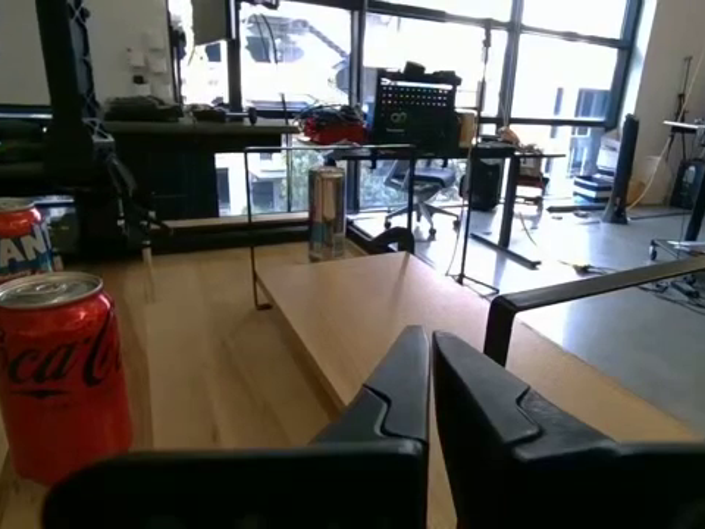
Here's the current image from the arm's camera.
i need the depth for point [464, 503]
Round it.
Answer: 8 cm
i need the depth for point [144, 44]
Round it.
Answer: 280 cm
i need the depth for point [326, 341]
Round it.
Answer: 41 cm
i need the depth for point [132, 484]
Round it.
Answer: 4 cm
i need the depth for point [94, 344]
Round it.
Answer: 30 cm
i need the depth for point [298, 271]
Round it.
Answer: 56 cm
